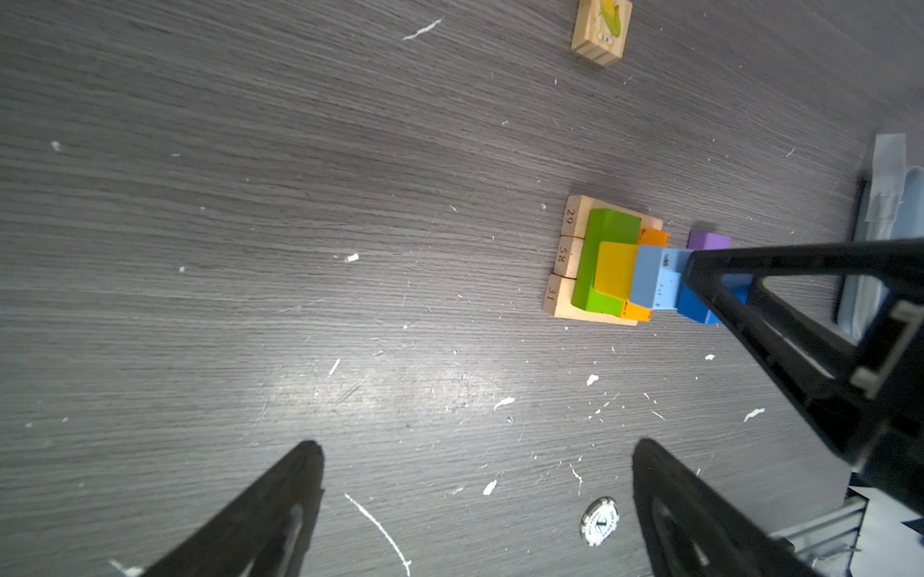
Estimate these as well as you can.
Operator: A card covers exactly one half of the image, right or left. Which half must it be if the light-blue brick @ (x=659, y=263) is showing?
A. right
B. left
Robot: B
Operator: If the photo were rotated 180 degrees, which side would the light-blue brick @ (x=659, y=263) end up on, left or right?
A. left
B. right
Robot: A
